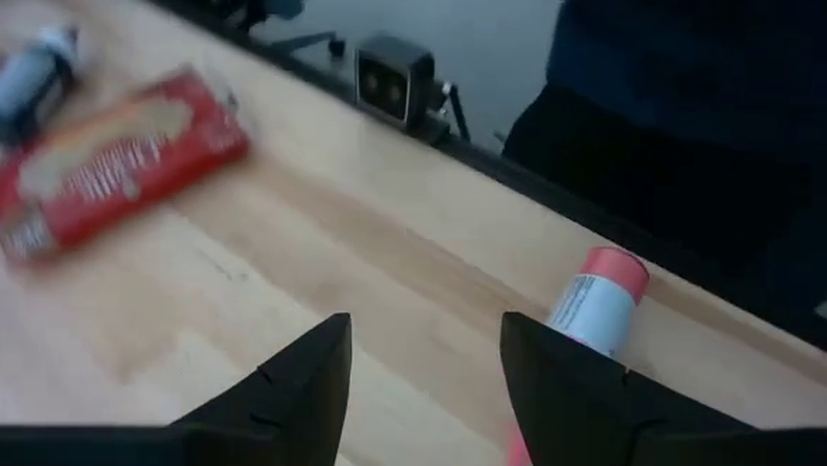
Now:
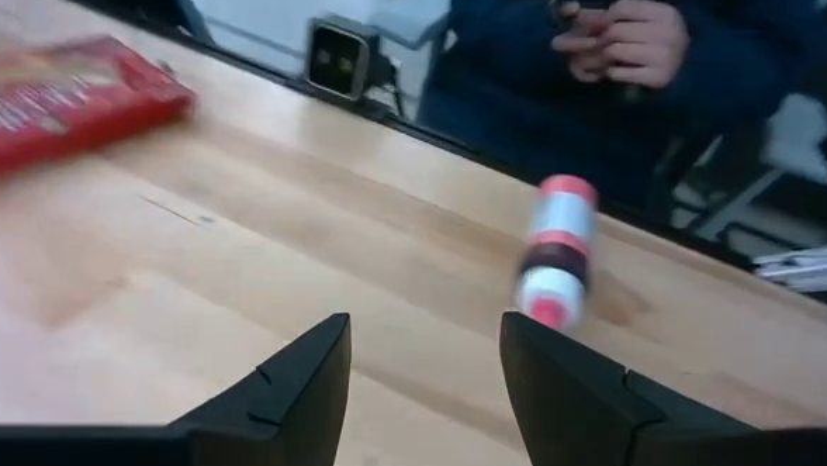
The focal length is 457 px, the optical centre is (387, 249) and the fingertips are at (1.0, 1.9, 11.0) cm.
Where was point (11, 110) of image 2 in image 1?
[105, 174]
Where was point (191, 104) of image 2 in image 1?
[247, 146]
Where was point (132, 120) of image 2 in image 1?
[193, 171]
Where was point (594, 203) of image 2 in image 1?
[636, 291]
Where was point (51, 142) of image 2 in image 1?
[130, 205]
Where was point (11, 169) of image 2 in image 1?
[105, 229]
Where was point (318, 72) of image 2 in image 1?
[369, 97]
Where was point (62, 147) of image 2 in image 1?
[141, 203]
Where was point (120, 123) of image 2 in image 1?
[182, 176]
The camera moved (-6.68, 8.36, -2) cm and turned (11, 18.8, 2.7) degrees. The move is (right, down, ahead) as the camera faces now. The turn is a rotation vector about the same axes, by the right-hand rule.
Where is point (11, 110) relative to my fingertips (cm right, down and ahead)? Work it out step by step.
Match in image 1: (105, 174)
Lens distortion: small
Without the rotation = (105, 174) rotated by (-11, -18.8, -2.7) degrees = (-163, 275)
Shift in x = -163 − 11 = -174 px
Pixels from centre = -163 − 387 = -550 px
Depth = (focal length × move right − pixels from centre × move ahead) ÷ shift = (457 × (-6.68) − (-550) × (-2)) ÷ (-174) = (-3052.76 − 1100) ÷ (-174) = -4152.76 ÷ (-174) = 23.9 cm
Right of the camera ≈ -20.0 cm
Down from the camera ≈ -7.4 cm
From the fingertips = (right, down, depth) − fingertips = (-20.0, -7.4, 23.9) − (1.0, 1.9, 11.0) = (-21.0, -9.3, 12.9) cm
Between the fingers? no
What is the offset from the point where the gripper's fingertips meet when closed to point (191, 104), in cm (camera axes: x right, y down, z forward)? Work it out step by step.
Match in image 1: (247, 146)
Lens distortion: small
Without the rotation = (247, 146) rotated by (-11, -18.8, -2.7) degrees = (60, 238)
Shift in y = 238 − 104 = 134 px
Pixels from centre = 238 − 249 = -11 px
Depth = (focal length × move down − pixels from centre × move ahead) ÷ shift = (457 × 8.36 − (-11) × (-2)) ÷ 134 = (3820.52 − 22) ÷ 134 = 3798.52 ÷ 134 = 28.3 cm
Right of the camera = (x − centre x) × depth ÷ focal length = (191 − 387) × 28.3 ÷ 457 = -12.1 cm
Down from the camera = (y − centre y) × depth ÷ focal length = (104 − 249) × 28.3 ÷ 457 = -9.0 cm
From the fingertips = (right, down, depth) − fingertips = (-12.1, -9.0, 28.3) − (1.0, 1.9, 11.0) = (-13.1, -10.9, 17.3) cm
Between the fingers? no
